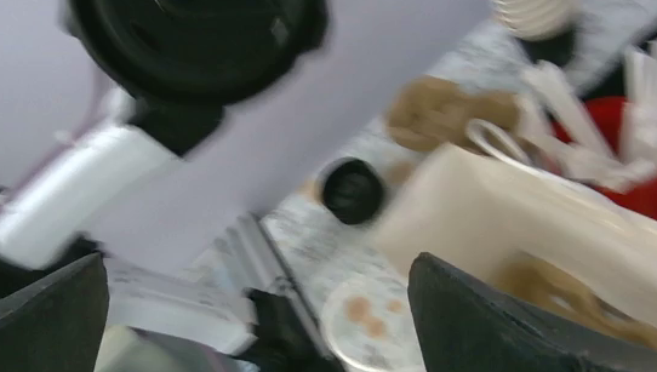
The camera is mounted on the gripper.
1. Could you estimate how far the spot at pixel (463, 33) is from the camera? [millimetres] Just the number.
953
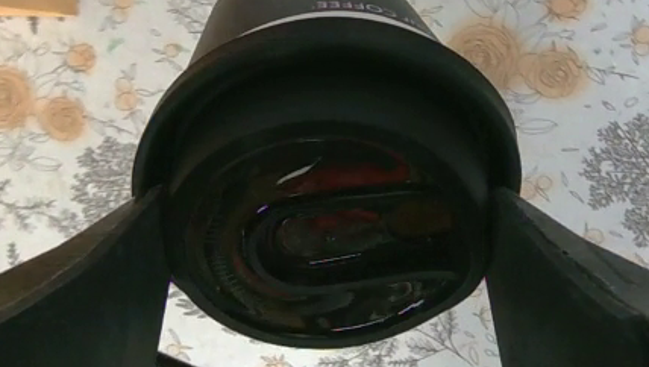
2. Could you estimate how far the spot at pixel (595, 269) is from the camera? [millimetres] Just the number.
96
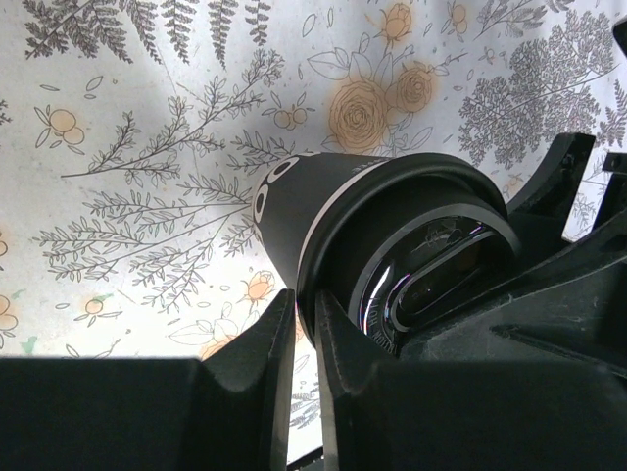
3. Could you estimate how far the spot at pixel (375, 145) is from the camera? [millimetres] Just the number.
261
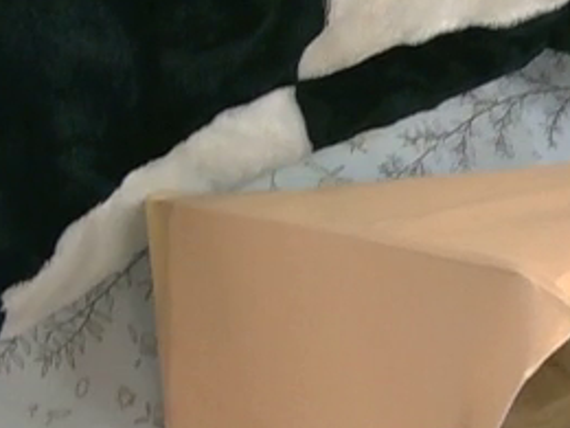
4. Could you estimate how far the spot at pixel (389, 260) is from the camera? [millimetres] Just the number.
162
